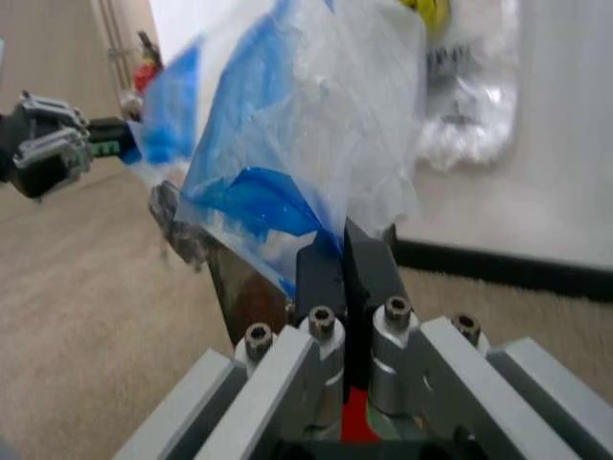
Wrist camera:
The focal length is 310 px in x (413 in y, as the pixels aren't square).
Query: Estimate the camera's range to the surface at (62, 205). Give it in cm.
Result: Roughly 173.7 cm
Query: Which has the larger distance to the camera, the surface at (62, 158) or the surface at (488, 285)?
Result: The surface at (488, 285)
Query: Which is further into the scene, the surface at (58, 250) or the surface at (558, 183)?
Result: The surface at (58, 250)
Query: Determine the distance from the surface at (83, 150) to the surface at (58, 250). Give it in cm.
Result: Roughly 113.7 cm
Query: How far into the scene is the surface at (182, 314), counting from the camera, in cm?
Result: Roughly 71.8 cm
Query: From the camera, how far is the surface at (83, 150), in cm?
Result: Roughly 31.8 cm
